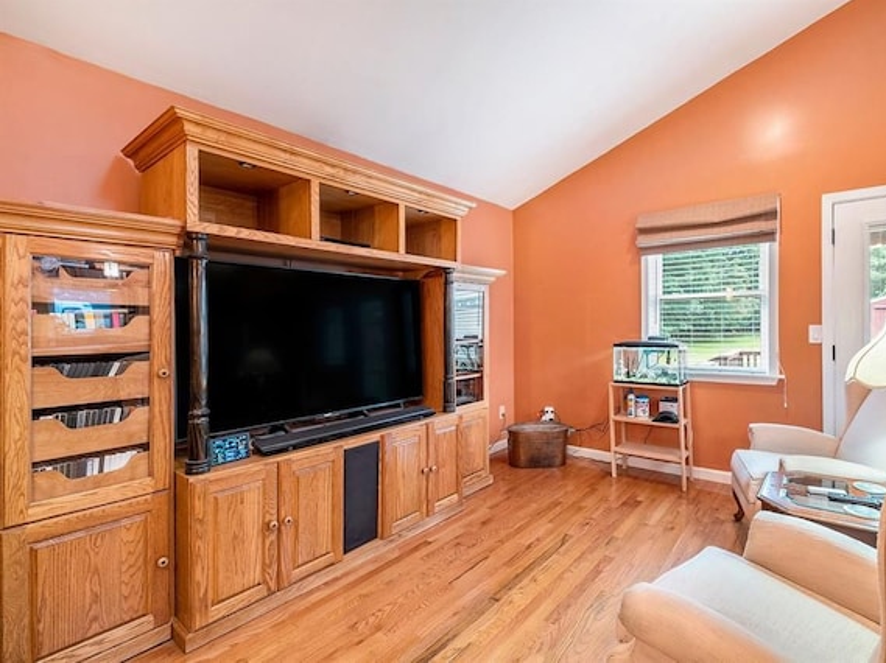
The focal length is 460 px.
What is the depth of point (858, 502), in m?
1.881
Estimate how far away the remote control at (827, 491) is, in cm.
200.2
